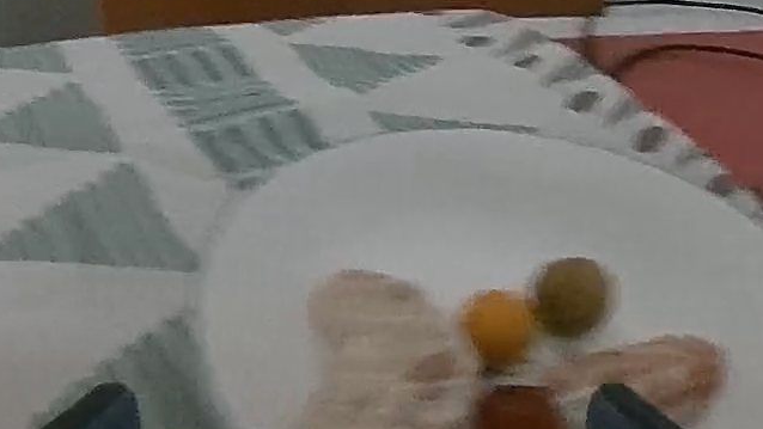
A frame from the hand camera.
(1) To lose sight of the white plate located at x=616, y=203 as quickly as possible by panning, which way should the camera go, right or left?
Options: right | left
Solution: left
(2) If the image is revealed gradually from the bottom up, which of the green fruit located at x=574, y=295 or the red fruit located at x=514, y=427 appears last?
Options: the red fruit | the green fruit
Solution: the green fruit
